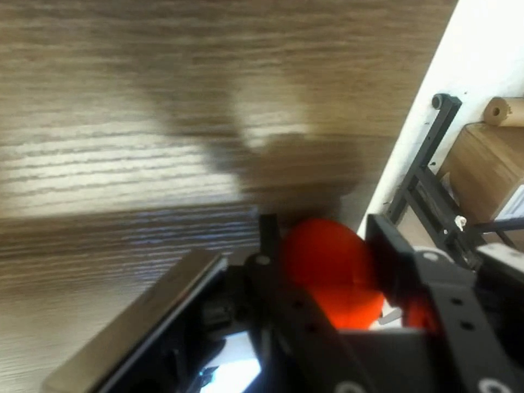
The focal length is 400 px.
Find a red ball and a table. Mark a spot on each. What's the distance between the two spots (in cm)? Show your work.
Red ball: pixel (326, 257), depth ≈ 15.2 cm
Table: pixel (48, 82), depth ≈ 11.0 cm
Gap in the image plane ≈ 10.0 cm
Depth gap = 15.2 − 11.0 = 4.2 cm
Straight-line distance = √(gap in the image plane² + depth gap²) = √(10.0² + 4.2²) = 10.8 cm
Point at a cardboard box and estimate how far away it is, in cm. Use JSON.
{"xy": [495, 164], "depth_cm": 96.9}
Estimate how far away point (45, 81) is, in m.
0.11
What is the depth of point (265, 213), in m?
0.17
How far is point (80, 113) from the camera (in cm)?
11.9
